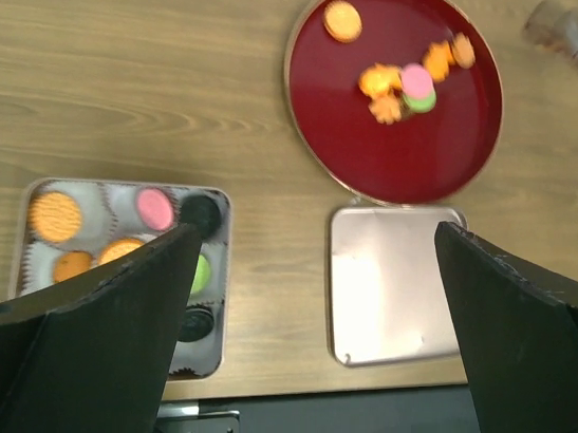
Right or left: which way to slide the gripper toward the smooth orange cookie near 341,16? Tell me briefly.
Answer: Right!
you're the gripper. is the plate near 416,161 less than 20 cm from your fingertips? Answer yes or no.
Answer: No.
